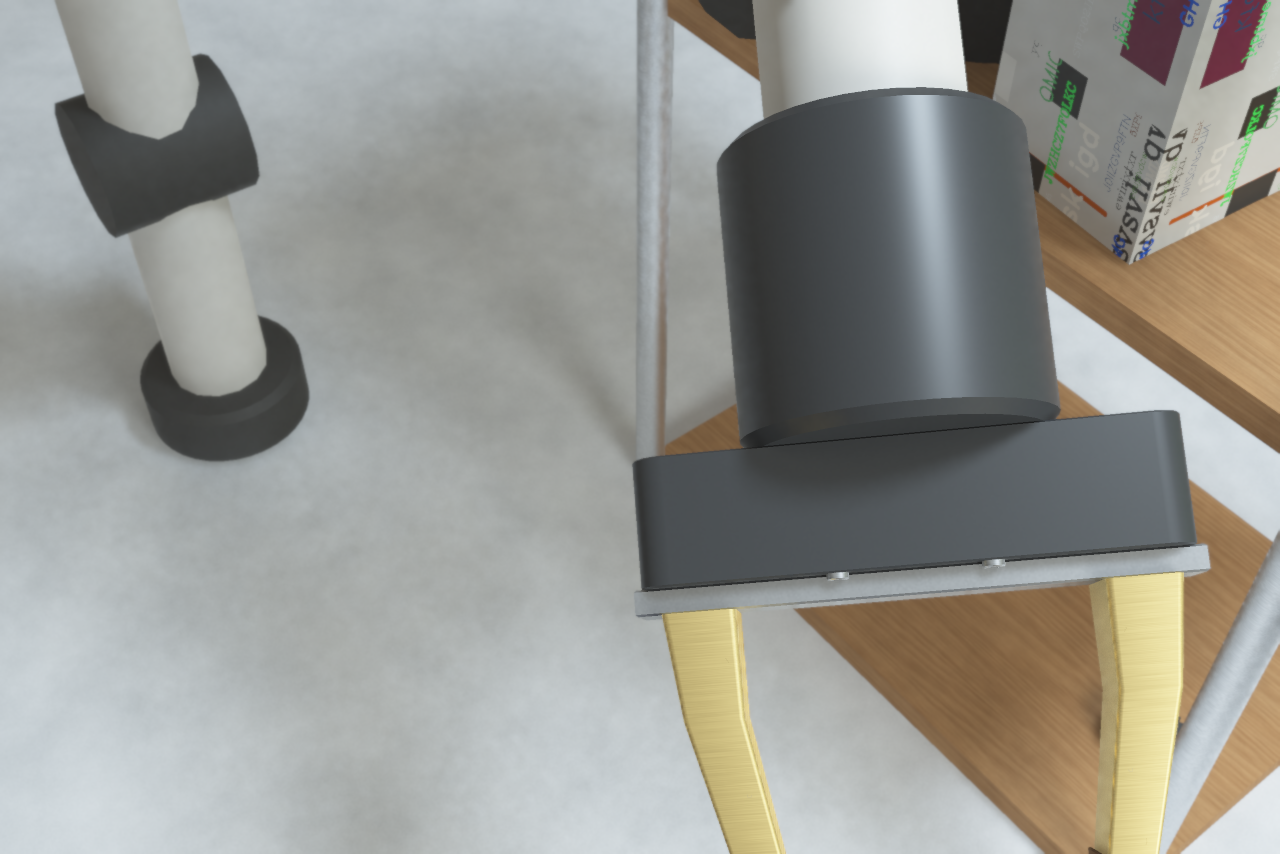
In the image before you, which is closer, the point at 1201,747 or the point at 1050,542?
the point at 1050,542

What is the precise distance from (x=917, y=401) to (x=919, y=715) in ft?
1.32

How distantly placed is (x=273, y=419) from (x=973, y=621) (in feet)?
1.20

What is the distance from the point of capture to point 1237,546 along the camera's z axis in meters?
0.76

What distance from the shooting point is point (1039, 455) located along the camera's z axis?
340 mm

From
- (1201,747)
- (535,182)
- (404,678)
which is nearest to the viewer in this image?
(1201,747)

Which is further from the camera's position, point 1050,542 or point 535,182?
point 535,182

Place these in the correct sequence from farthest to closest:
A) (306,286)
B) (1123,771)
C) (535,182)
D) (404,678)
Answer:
(535,182)
(306,286)
(404,678)
(1123,771)

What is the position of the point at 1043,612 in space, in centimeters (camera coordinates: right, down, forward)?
(19.0, 8.7, 73.3)

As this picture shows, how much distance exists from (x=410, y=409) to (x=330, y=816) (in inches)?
9.47

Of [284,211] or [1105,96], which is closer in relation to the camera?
[1105,96]

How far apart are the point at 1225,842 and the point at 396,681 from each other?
373mm

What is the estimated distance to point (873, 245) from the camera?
329 millimetres

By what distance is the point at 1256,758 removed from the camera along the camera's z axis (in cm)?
68.1

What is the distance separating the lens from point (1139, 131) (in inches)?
17.97

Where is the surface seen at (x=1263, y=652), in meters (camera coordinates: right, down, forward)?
(0.196, 0.071, 0.489)

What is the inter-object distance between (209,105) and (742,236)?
40.9 centimetres

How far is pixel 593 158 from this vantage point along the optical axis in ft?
3.22

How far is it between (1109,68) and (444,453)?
0.45m

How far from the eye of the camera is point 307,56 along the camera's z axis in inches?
41.50

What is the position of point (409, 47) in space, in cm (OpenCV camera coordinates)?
(-15.7, -25.8, 106.1)

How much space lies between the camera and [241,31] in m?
1.07

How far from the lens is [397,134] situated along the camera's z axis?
1.00 meters
